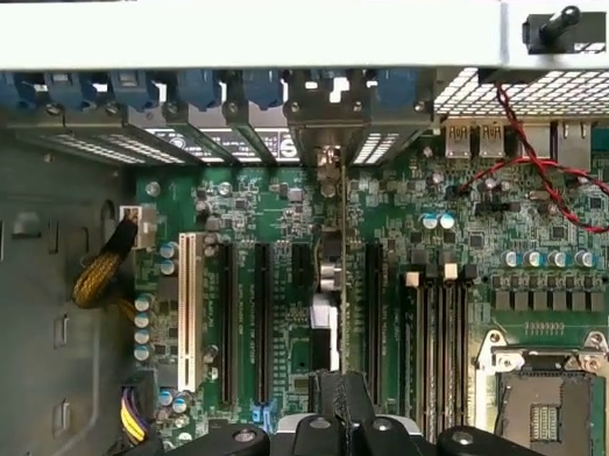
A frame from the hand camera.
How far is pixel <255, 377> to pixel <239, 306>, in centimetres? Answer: 4.1
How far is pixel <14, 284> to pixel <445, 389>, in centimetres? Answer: 21.7
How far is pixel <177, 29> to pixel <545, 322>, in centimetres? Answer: 24.3
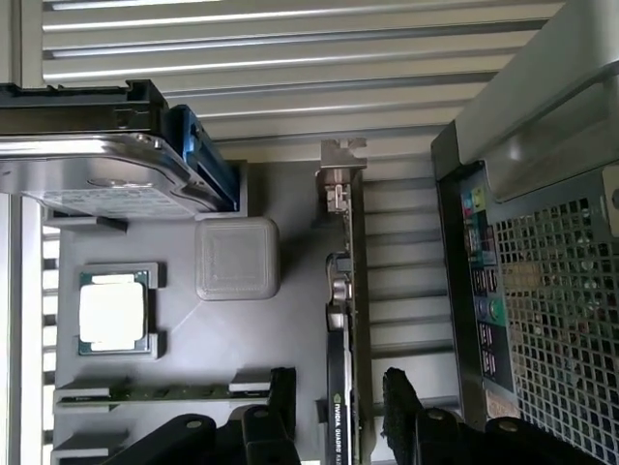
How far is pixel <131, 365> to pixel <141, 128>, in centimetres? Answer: 19.6
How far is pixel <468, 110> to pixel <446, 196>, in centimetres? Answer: 6.7
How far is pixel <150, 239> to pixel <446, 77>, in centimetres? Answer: 25.3
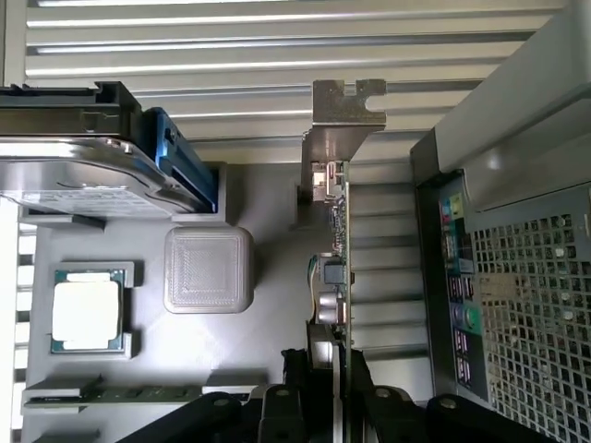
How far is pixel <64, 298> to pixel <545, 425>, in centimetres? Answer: 27.8
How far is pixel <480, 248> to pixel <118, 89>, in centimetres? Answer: 19.3
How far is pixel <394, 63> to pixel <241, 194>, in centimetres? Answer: 15.9
